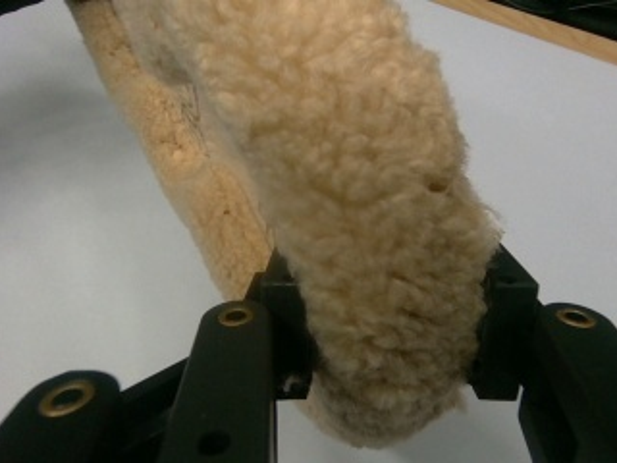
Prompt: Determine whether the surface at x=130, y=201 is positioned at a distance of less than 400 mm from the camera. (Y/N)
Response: Y

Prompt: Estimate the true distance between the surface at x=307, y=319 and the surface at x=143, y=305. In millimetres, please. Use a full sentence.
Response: In the real scene, the surface at x=307, y=319 and the surface at x=143, y=305 are separated by 162 mm, point to point.

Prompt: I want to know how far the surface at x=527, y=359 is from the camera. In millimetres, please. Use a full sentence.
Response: The estimated depth of the surface at x=527, y=359 from the camera is 73 mm.

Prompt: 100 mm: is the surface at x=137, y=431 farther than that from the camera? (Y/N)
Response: N

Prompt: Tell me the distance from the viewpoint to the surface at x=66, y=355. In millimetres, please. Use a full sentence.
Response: As far as I can tell, the surface at x=66, y=355 is 201 mm from the camera.

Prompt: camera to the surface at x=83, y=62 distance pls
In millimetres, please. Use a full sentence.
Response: In camera coordinates, the surface at x=83, y=62 has a depth of 358 mm.

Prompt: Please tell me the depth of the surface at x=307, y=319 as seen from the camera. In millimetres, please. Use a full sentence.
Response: The distance between the lens and the surface at x=307, y=319 is 76 mm.

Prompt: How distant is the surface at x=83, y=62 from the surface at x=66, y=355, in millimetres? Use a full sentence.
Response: The actual distance between the surface at x=66, y=355 and the surface at x=83, y=62 is close to 263 mm.

